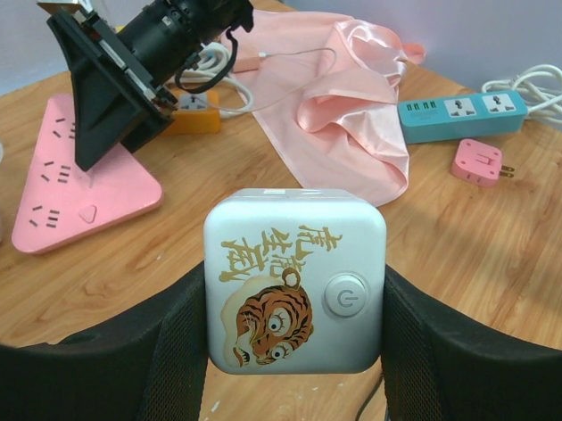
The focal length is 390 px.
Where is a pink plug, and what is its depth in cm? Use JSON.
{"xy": [477, 169], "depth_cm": 47.1}
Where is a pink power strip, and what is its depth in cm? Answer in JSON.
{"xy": [76, 202], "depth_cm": 35.7}
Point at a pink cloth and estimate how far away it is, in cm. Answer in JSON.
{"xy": [330, 127], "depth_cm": 49.7}
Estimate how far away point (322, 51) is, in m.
0.599
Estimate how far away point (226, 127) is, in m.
0.502
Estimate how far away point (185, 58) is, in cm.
35.2
